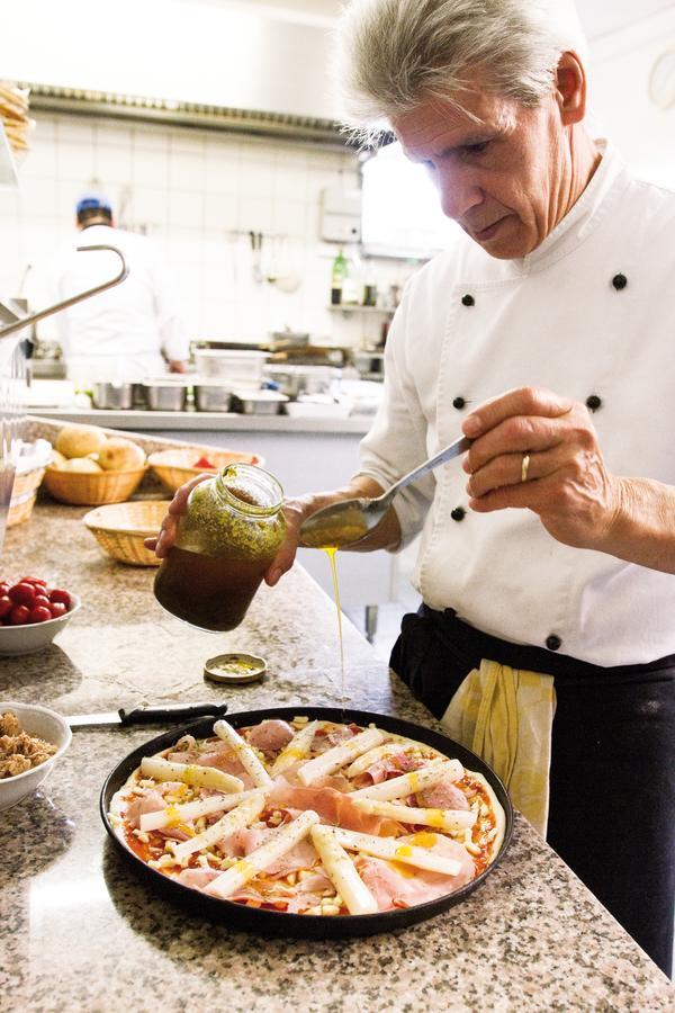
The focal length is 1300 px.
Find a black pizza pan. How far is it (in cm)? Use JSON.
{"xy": [286, 919], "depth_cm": 89.8}
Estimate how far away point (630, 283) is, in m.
1.224
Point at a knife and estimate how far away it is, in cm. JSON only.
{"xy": [147, 715], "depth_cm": 118.0}
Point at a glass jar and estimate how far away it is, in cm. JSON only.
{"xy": [222, 547], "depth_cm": 114.0}
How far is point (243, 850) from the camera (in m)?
0.980
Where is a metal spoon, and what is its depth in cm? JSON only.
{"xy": [366, 509], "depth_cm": 122.5}
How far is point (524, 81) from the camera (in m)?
1.103
